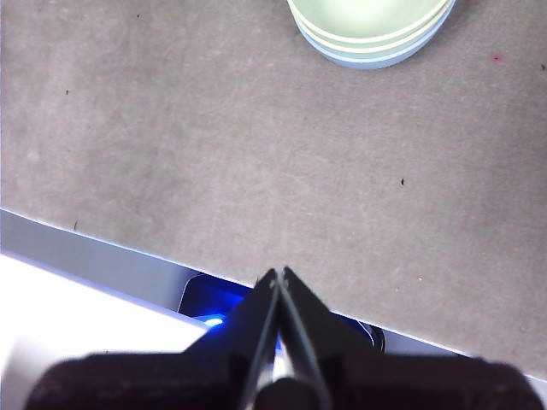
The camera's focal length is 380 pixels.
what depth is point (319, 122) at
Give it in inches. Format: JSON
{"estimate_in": 14.7}
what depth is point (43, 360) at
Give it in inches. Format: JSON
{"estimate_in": 16.7}
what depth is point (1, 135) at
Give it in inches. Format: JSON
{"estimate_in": 18.6}
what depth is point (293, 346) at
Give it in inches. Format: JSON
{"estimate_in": 3.9}
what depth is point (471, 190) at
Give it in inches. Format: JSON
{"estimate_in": 13.1}
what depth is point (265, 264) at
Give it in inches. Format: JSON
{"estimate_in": 14.6}
